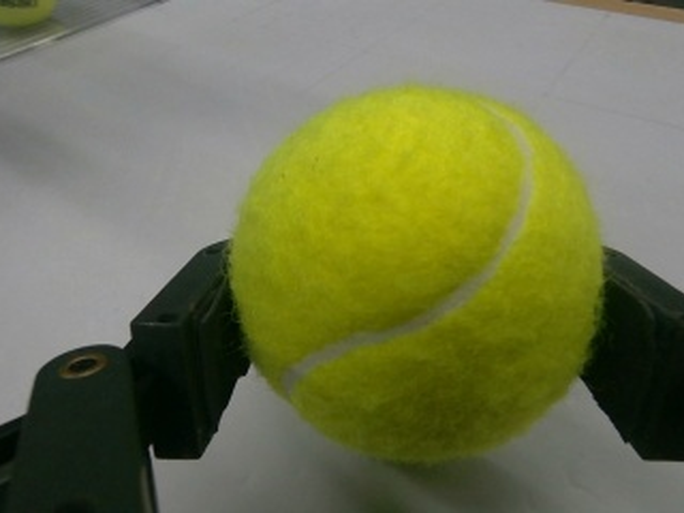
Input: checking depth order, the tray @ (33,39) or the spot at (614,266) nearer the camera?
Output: The spot at (614,266).
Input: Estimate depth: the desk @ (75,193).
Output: 21.2 cm.
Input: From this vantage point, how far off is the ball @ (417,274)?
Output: 4.9 cm.
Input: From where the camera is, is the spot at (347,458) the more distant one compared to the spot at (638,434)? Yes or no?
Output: Yes.
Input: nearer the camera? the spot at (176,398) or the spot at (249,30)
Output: The spot at (176,398).
